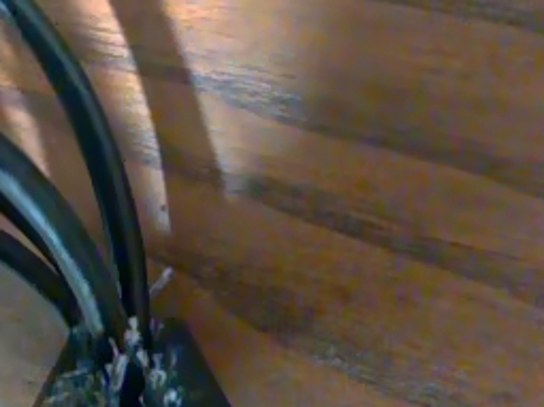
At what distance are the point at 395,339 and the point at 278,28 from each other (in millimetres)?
41

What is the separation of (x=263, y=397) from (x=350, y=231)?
0.026 metres

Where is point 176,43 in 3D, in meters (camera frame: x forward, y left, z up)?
(0.090, 0.013, 0.021)

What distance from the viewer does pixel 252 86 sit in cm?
8.9

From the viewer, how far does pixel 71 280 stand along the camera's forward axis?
90 millimetres

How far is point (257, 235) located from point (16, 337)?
0.041m

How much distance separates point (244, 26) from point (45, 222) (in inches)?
1.43

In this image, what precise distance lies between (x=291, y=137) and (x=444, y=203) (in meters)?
0.019

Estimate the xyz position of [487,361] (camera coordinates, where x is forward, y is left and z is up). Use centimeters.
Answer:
(9.1, -2.4, -1.8)

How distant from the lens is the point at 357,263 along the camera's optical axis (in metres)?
0.091

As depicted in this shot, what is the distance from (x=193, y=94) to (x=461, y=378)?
47 mm

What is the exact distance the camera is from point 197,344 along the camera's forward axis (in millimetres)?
97

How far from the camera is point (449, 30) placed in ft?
0.276

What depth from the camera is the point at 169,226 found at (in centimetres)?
9.5

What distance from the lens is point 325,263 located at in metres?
0.092

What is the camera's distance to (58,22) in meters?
0.092

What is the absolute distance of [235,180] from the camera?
0.092 m

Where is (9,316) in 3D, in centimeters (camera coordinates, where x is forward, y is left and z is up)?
(10.2, 4.0, -1.8)
